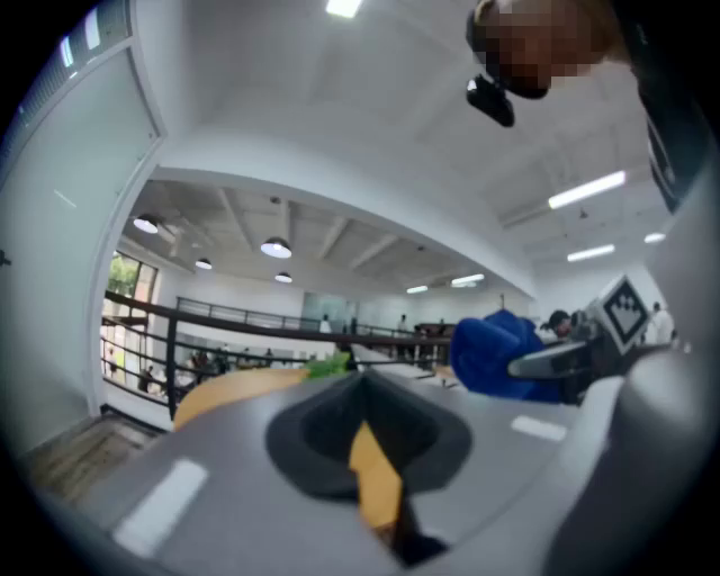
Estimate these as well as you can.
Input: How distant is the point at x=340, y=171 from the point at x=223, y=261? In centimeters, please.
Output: about 543.2 cm
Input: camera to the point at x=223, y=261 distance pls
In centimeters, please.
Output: about 469.0 cm
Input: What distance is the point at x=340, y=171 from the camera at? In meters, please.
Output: about 1.480 m
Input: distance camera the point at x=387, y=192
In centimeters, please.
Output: about 167.1 cm
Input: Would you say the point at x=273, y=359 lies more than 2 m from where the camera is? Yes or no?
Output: no
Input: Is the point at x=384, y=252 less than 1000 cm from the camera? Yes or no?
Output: yes
